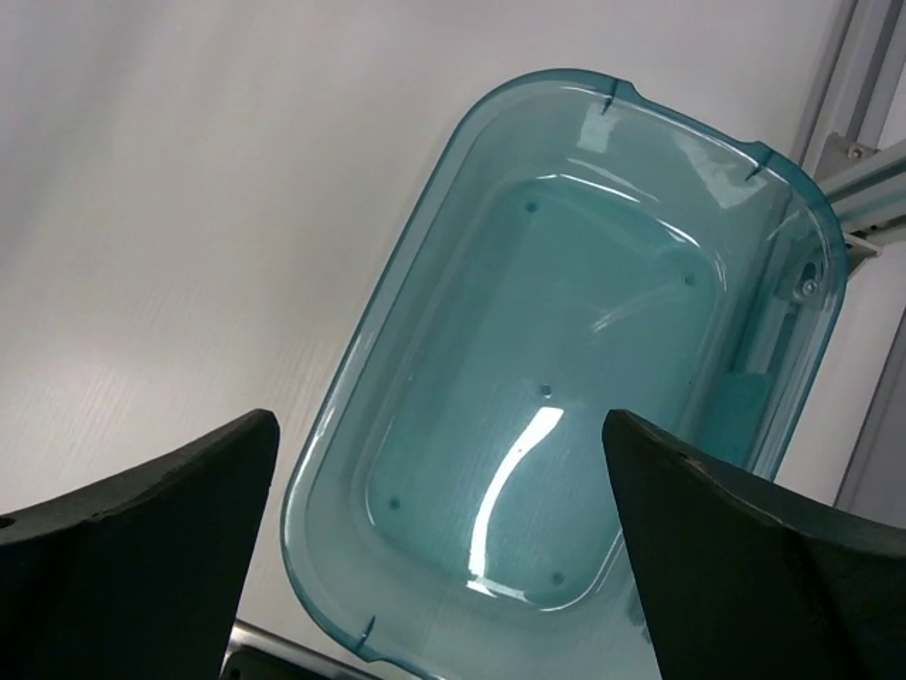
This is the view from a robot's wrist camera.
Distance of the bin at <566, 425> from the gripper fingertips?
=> approximately 26.7cm
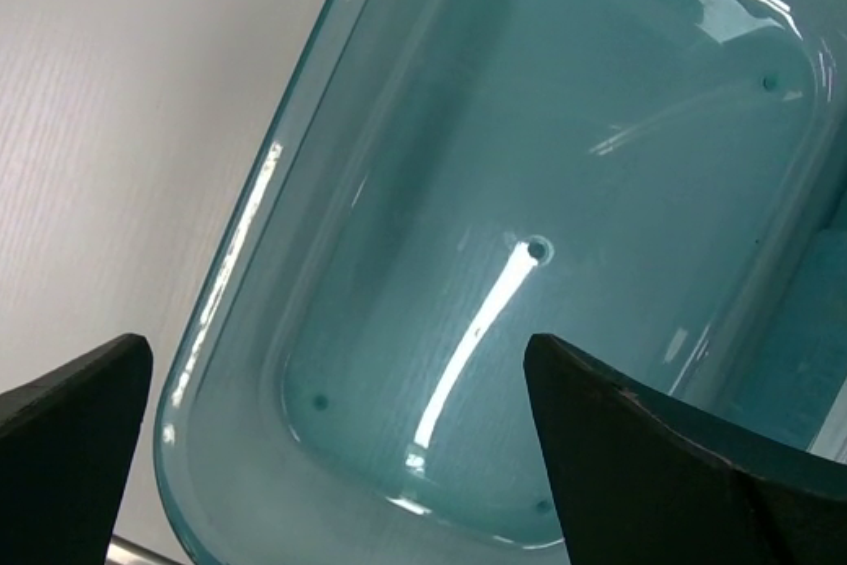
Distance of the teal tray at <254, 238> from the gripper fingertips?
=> approximately 10.8cm
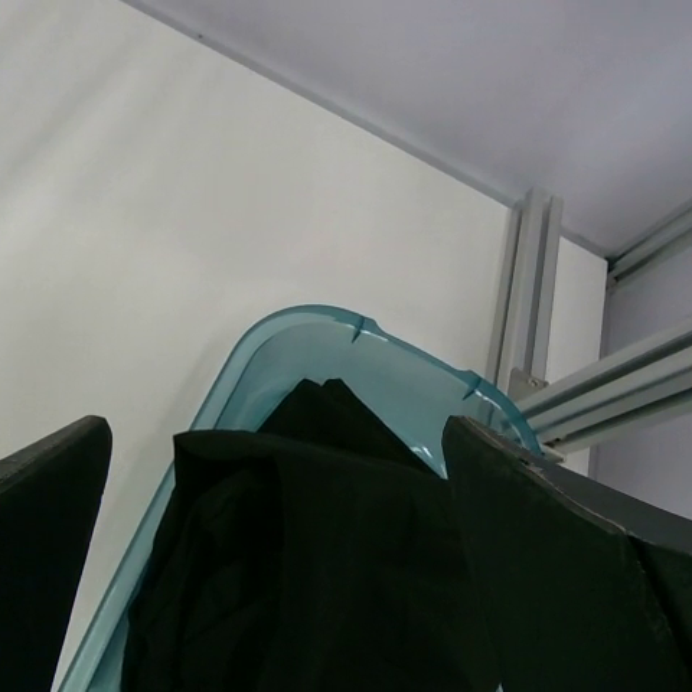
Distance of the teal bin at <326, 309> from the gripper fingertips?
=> approximately 27.7cm
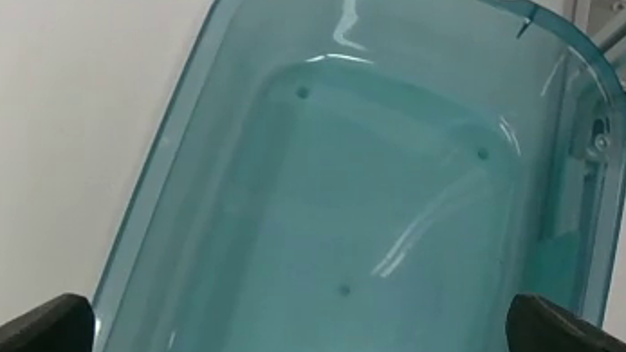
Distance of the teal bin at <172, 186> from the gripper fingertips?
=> approximately 24.7cm
